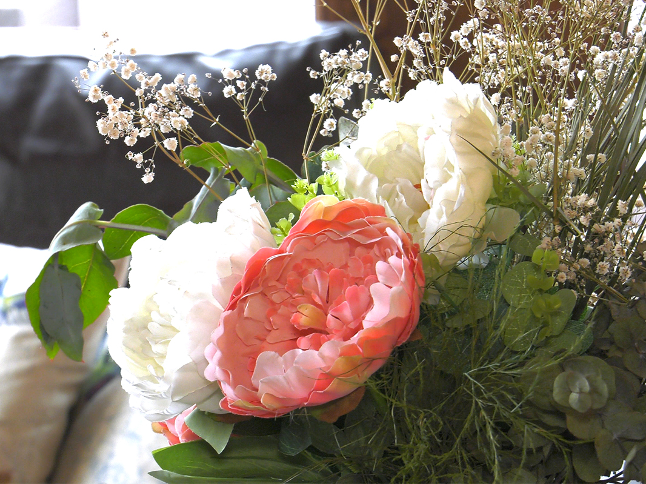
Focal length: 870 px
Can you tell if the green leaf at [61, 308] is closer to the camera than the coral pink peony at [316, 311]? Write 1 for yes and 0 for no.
0
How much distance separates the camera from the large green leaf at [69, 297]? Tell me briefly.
Close to 53.7 centimetres.
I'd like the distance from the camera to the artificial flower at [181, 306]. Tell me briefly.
Roughly 40.4 centimetres from the viewpoint.
